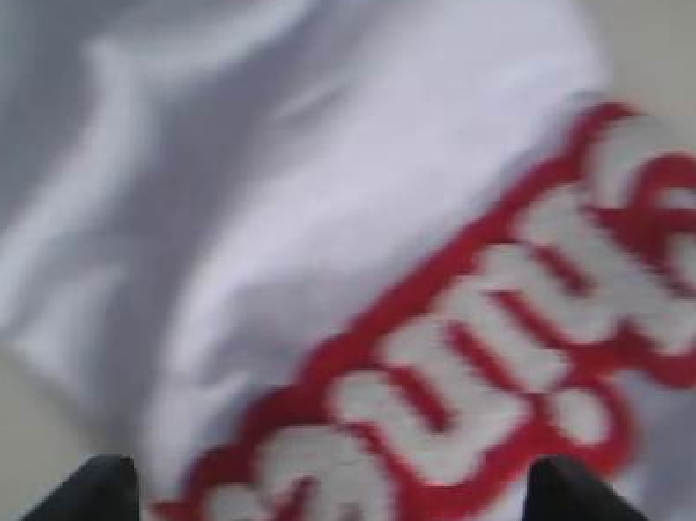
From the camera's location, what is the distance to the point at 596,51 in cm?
33.4

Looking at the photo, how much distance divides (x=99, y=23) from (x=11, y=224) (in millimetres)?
75

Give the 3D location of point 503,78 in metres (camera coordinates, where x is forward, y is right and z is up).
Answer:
(0.327, 0.058, 0.068)

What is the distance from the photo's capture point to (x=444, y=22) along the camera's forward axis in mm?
320

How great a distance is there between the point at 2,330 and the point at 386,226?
0.465 ft

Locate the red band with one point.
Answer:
(508, 366)

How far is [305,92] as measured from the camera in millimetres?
314

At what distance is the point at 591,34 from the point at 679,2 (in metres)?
0.038

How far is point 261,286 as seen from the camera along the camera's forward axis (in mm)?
316

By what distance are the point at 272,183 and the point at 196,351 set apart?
2.63 inches

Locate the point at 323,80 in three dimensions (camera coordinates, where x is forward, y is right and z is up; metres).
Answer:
(0.315, -0.009, 0.065)

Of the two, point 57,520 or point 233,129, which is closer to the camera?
point 57,520

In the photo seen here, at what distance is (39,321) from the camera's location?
0.998ft

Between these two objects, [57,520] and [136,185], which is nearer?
[57,520]

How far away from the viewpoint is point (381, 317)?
12.31 inches

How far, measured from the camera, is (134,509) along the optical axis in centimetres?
11.4

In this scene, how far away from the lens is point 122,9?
298mm
